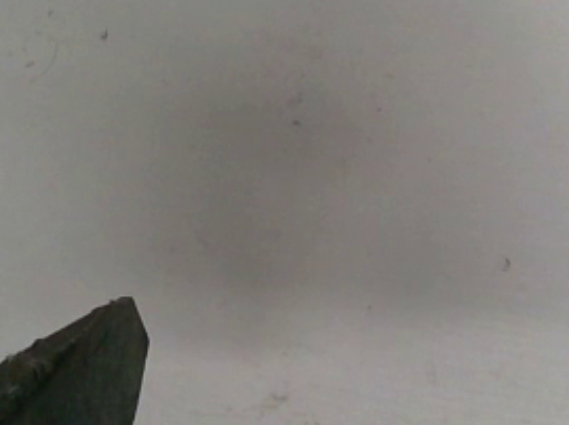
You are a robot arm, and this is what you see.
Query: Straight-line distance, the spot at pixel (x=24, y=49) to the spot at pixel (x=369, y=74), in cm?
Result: 11.3 centimeters
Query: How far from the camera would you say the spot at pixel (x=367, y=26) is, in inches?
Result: 10.8 inches
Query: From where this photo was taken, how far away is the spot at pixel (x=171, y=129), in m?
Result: 0.267 meters
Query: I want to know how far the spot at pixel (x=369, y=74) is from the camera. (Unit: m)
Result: 0.271 meters
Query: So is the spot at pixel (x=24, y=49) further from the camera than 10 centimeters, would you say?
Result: Yes
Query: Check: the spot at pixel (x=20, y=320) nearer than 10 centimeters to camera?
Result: No
